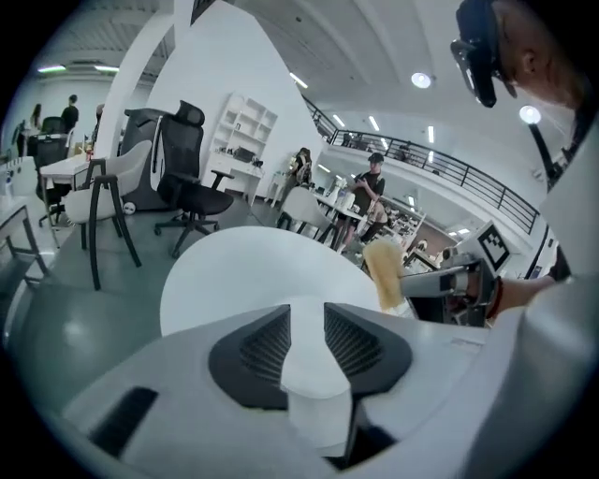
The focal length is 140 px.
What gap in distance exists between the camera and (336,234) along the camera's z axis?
1.079 metres

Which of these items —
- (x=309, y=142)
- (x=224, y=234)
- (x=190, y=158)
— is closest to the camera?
(x=224, y=234)

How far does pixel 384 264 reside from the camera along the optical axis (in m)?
0.179

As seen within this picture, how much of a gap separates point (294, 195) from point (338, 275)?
78.1 cm

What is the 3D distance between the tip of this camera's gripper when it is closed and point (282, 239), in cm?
32.7

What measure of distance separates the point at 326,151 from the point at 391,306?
556.4 centimetres

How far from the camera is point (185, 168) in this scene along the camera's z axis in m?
0.902

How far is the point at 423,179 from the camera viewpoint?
3.270 meters

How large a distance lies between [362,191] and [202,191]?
177.7 centimetres

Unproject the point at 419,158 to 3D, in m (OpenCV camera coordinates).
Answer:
(3.632, -2.517, 3.398)

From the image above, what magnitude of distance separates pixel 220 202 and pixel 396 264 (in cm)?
120.3

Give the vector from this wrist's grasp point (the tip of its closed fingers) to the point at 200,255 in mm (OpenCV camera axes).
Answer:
(-202, -21, 124)

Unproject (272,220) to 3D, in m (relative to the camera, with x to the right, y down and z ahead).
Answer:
(-0.514, -0.300, 2.311)

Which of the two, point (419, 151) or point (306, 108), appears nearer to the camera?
point (306, 108)

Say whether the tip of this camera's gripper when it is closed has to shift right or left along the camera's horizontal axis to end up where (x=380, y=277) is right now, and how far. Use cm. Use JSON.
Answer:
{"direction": "right", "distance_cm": 9.5}

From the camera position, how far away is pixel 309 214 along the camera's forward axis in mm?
1168

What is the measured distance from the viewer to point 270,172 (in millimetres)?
2699

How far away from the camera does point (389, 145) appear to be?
3751mm

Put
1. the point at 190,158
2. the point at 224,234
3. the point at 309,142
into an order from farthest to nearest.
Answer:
1. the point at 309,142
2. the point at 190,158
3. the point at 224,234

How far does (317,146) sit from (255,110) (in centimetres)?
168.1

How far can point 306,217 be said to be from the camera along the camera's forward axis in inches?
46.12

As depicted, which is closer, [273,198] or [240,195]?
[240,195]

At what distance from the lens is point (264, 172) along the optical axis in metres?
2.259

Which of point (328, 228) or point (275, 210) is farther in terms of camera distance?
point (275, 210)

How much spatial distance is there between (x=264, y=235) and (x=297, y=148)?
120.07 inches

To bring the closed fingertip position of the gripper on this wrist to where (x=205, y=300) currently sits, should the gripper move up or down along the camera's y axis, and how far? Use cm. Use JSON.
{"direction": "down", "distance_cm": 3.9}

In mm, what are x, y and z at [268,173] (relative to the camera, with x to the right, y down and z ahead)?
(-719, -1305, 2675)
